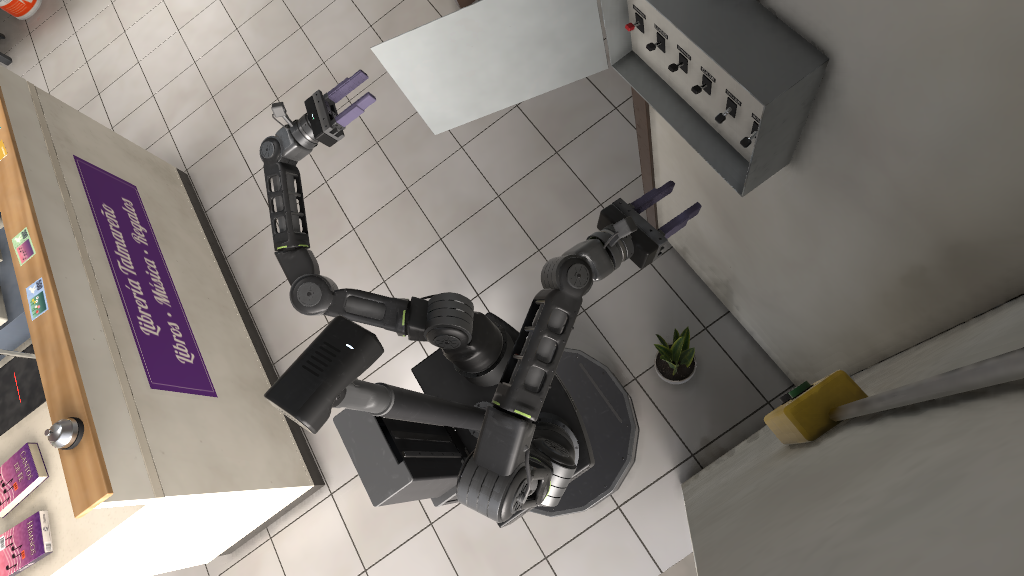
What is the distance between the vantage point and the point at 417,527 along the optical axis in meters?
2.255

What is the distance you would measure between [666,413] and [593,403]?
1.146 ft

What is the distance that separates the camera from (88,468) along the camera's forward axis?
1461mm

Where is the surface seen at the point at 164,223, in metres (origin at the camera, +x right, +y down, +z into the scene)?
(-1.650, -0.306, 2.637)

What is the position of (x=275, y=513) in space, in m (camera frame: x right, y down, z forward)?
(-1.001, 0.954, 2.350)

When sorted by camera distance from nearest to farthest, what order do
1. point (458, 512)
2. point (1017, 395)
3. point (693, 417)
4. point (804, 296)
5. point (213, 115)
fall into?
point (1017, 395)
point (804, 296)
point (693, 417)
point (458, 512)
point (213, 115)

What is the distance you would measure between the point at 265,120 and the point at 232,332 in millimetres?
1303

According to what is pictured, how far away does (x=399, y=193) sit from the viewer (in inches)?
108.18

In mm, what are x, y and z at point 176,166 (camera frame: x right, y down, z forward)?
(-1954, -708, 3235)

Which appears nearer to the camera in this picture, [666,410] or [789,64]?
[789,64]

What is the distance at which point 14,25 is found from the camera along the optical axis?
413.5 centimetres

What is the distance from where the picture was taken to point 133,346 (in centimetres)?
194.2

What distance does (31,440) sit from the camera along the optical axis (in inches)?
71.57

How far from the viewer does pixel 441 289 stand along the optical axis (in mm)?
2533

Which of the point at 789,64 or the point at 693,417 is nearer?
the point at 789,64

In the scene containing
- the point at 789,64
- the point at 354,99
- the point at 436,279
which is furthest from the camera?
the point at 354,99

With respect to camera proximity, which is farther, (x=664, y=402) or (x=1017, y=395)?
(x=664, y=402)

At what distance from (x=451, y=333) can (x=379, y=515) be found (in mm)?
1436

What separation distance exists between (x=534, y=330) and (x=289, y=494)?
188.3cm

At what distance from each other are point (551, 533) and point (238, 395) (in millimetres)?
1377

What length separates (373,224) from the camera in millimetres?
2738

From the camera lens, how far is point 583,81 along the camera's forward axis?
2640 mm

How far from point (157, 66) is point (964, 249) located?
13.862 feet
